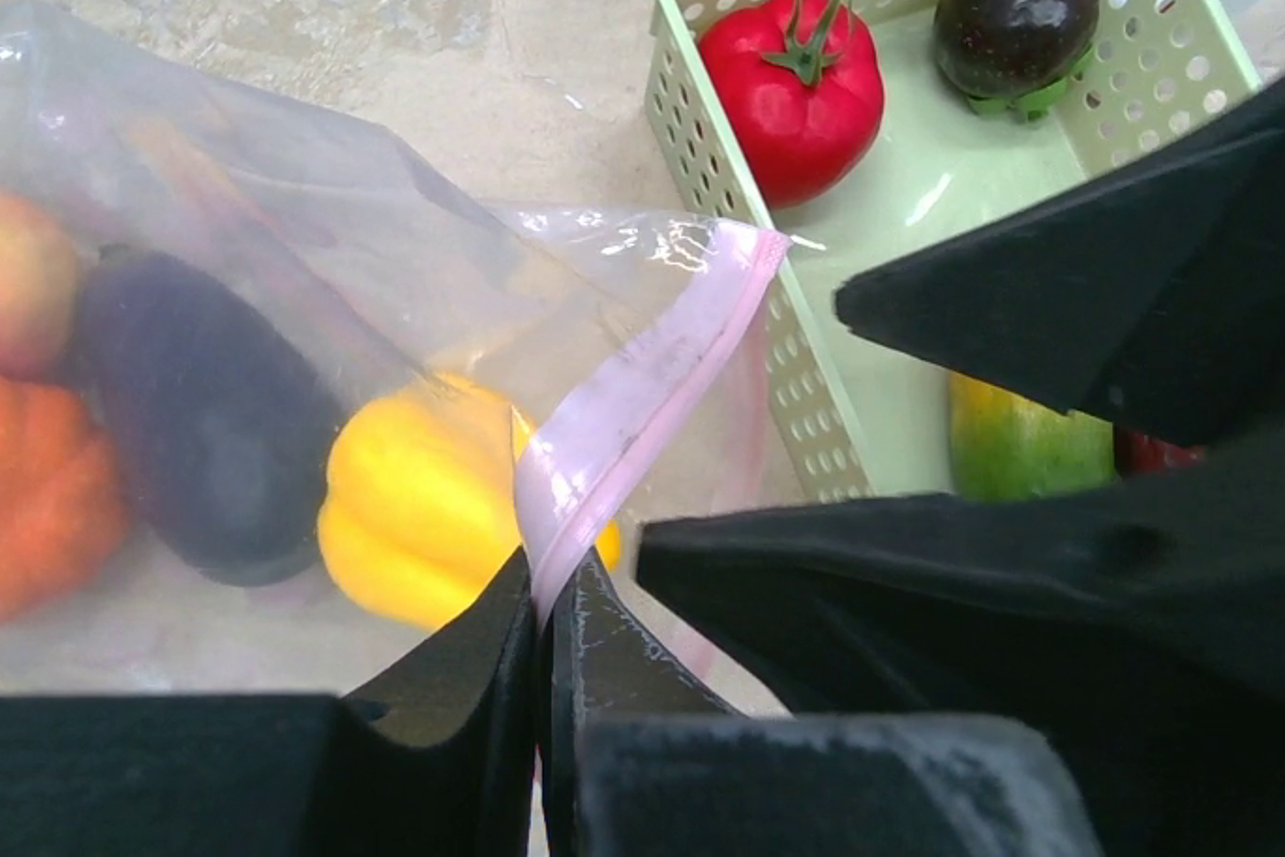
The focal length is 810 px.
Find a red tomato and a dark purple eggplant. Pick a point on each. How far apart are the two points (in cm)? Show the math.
Red tomato: pixel (790, 77), depth ≈ 29.7 cm
Dark purple eggplant: pixel (207, 415), depth ≈ 29.2 cm
Difference across the image ≈ 24.7 cm
Depth difference = 29.7 - 29.2 = 0.5 cm
Distance = sqrt(difference across the image^2 + depth difference^2) = sqrt(24.7^2 + 0.5^2) = 24.7 cm
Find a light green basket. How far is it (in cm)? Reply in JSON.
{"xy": [696, 126], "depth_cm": 30.1}
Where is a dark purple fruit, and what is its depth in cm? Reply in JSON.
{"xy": [1015, 21], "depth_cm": 33.0}
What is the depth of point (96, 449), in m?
0.286
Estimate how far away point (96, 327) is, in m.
0.289
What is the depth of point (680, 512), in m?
0.336
